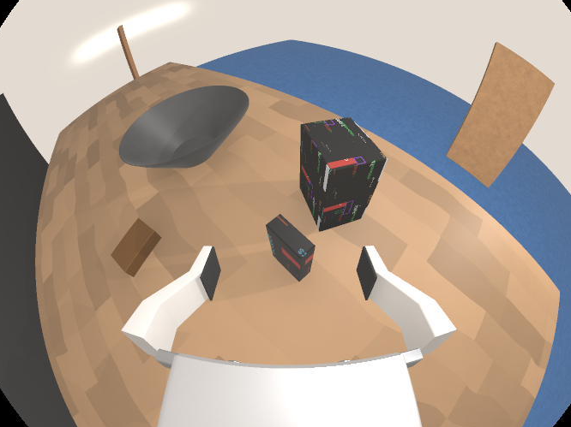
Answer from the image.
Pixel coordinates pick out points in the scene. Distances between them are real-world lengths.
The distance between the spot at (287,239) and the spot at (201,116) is 10.8 inches.
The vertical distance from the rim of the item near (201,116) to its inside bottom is 2.5 inches.
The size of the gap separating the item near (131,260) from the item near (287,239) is 5.1 inches.
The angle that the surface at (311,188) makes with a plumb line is 0°.
